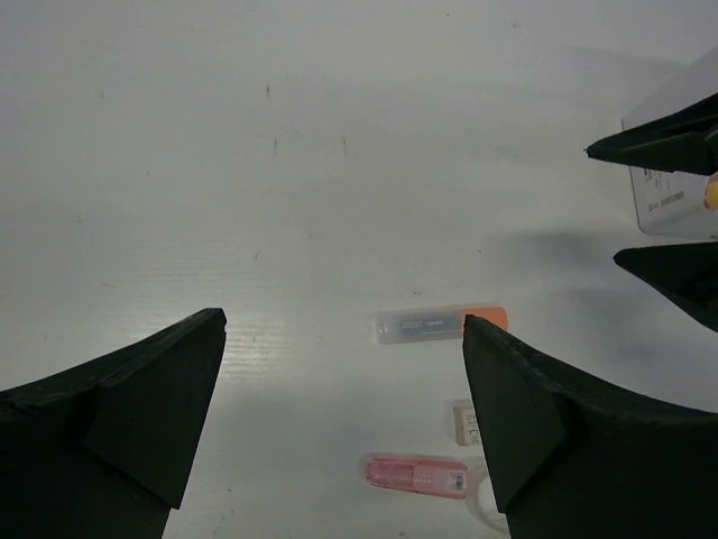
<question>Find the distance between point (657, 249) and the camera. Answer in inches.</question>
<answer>Looks like 11.7 in.</answer>
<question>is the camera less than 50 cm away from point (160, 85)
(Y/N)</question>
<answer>Y.</answer>
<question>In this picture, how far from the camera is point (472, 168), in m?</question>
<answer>It's about 0.438 m away.</answer>
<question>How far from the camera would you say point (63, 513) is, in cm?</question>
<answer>Its depth is about 7.3 cm.</answer>
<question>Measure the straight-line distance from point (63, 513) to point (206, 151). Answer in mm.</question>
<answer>My estimate is 352 mm.</answer>
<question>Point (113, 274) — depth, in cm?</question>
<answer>34.3 cm, roughly.</answer>
